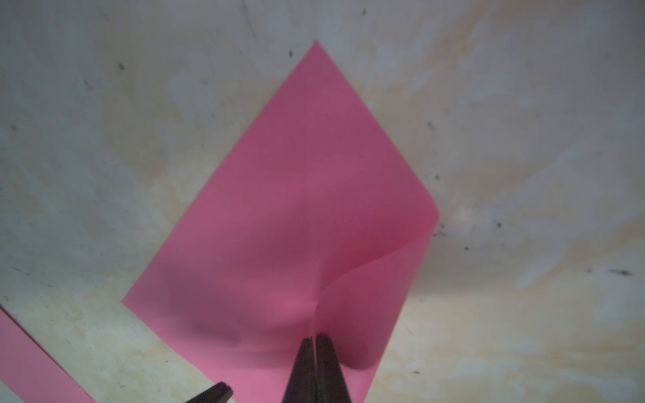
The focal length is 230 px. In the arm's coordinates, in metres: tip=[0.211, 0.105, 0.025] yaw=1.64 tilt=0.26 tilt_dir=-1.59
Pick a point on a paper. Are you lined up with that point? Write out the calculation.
Paper: at (290, 255)
Spot straight below the gripper: (322, 331)
Offset right in the image: about -0.016 m
Offset up in the image: about 0.029 m
Image right, in the arm's axes = (cos(yaw), sin(yaw)) = (cos(1.64), sin(1.64)) = (-0.069, 0.998)
Image up, in the arm's axes = (-sin(yaw), cos(yaw)) = (-0.998, -0.069)
Move = offset right * image right + offset up * image up = -0.016 * (-0.069, 0.998) + 0.029 * (-0.998, -0.069) = (-0.028, -0.018) m
Target = tip + move = (0.211, 0.105) + (-0.028, -0.018) = (0.183, 0.087) m
Length of the move = sqrt((-0.028)^2 + (-0.018)^2) = 0.033 m
Lined up (within 0.02 m)? 0.033 >= 0.02, so no
